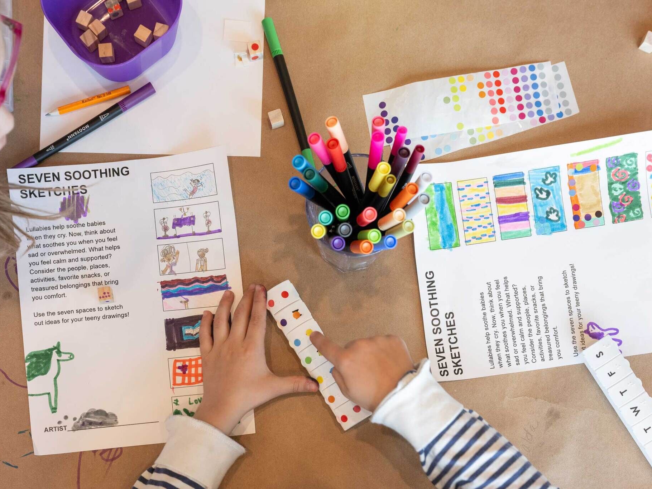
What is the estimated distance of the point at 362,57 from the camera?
64 centimetres

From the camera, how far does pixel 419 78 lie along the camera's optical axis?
2.12 ft

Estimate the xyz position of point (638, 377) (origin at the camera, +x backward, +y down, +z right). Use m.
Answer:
(-0.60, 0.17, 0.41)

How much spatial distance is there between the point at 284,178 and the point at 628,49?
511 millimetres

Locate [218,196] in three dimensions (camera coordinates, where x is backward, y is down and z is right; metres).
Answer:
(-0.62, -0.06, -0.14)

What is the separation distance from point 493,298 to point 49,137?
0.62 meters

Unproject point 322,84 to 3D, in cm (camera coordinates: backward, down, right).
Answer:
(-64, -22, 0)

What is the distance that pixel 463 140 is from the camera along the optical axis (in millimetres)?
631

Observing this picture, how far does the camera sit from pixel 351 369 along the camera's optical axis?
55cm

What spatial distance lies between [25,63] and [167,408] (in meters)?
0.49

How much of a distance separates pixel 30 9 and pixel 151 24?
0.17 m

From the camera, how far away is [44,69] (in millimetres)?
643

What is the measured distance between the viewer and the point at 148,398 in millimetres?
597

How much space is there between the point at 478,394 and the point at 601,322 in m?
0.19

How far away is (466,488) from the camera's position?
1.69 ft

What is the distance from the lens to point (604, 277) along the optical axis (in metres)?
0.61

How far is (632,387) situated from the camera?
0.59 m

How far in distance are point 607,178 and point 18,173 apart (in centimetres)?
77
